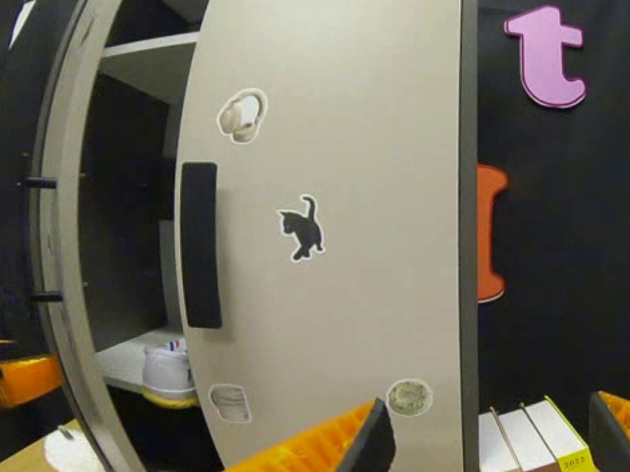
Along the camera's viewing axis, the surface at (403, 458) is 36.8 cm out.
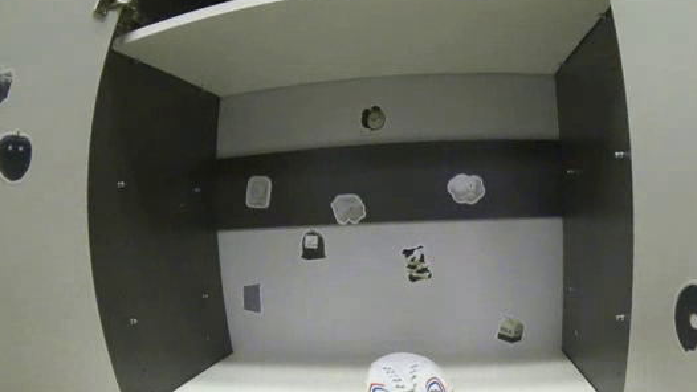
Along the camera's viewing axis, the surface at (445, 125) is 56.2 cm out.
